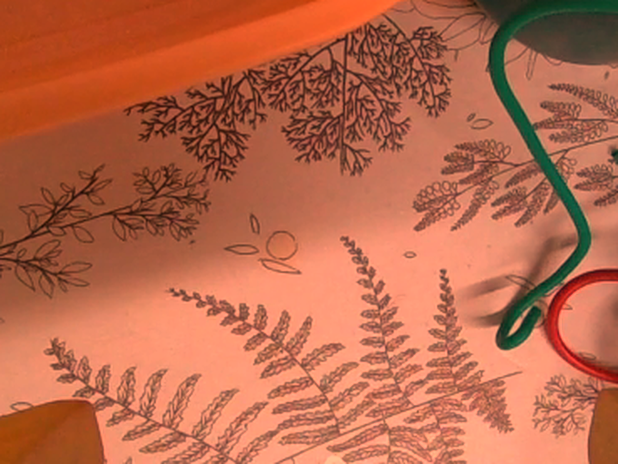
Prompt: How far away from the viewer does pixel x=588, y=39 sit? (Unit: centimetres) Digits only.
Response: 13

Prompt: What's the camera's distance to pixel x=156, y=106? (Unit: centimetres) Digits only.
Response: 15

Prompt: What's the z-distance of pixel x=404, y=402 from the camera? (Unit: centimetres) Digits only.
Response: 17

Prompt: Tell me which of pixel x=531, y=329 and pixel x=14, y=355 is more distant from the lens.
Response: pixel x=531, y=329

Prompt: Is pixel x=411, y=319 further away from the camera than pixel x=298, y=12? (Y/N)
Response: Y

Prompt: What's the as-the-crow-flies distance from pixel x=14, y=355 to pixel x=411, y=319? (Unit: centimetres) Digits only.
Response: 9

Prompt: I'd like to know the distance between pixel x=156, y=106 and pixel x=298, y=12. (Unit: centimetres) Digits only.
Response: 7

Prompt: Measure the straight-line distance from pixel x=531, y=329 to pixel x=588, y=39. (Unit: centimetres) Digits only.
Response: 8

